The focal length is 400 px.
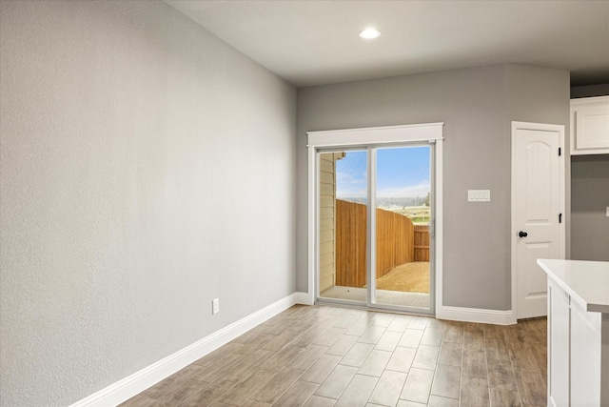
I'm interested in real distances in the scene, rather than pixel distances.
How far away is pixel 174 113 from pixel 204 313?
159 centimetres

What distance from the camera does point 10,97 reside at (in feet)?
6.22

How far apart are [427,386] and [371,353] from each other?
65 centimetres

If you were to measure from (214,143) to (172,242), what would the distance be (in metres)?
0.94

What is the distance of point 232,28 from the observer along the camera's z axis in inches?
128

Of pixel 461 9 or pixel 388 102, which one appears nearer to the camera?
pixel 461 9

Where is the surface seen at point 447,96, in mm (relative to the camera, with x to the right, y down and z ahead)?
(1536, -1143, 4277)

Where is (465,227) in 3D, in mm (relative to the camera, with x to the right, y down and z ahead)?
(1698, 251, 4199)

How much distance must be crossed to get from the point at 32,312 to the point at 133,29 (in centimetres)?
179

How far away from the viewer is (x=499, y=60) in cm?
400

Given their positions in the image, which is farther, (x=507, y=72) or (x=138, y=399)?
(x=507, y=72)

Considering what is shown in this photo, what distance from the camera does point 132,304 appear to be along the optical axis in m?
2.58

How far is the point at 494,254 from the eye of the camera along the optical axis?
4102 mm

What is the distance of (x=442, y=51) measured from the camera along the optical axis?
377cm

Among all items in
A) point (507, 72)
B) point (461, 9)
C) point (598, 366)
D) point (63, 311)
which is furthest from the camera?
point (507, 72)

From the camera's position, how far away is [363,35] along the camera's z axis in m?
3.40

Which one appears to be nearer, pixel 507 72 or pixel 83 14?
pixel 83 14

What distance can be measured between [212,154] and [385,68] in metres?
2.11

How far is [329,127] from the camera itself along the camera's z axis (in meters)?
4.78

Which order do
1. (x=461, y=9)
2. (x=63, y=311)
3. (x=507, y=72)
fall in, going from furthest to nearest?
(x=507, y=72) > (x=461, y=9) > (x=63, y=311)

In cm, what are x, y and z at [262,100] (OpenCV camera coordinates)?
(-44, -107, 417)

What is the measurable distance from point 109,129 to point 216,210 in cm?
120

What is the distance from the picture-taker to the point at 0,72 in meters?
1.85
